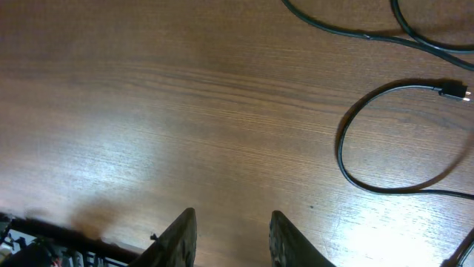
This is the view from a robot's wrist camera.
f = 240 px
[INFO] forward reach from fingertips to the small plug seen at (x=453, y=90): 17.9 centimeters
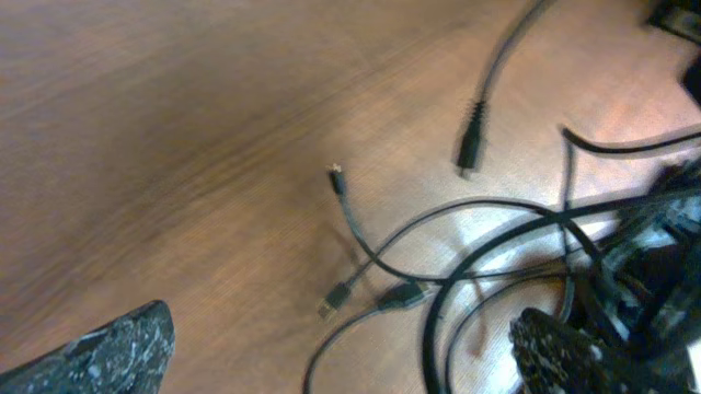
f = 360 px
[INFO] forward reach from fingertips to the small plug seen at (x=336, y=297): 17.2 centimeters
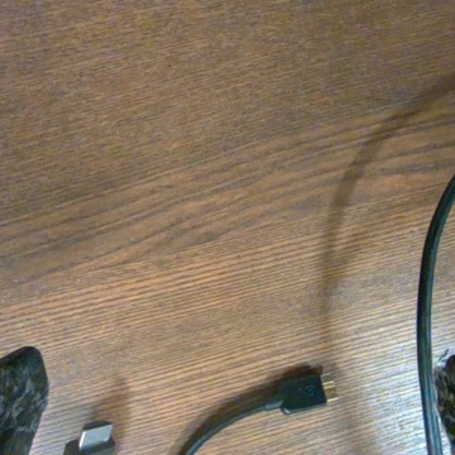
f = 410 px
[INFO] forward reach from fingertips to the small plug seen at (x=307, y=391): 7.2 centimeters
